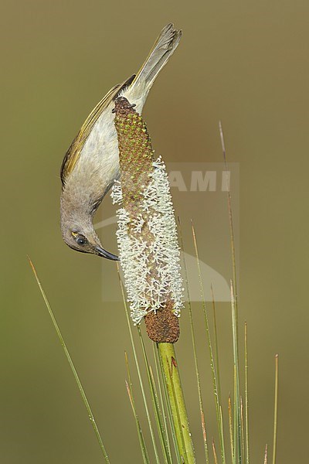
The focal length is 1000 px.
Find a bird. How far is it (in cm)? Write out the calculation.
Location: (102, 151)
Opposite edges: (65, 241), (169, 23)
Span in pixels = sqrt((169 - 65)^2 + (241 - 23)^2) = 242 px
Physical span: about 13.0 cm
Depth = focal length * physical span / span in pixels = 1000 * 13.0 / 242 = 53.7 cm
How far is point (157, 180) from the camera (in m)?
0.383
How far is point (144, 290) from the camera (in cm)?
38.5
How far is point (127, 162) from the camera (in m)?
0.381
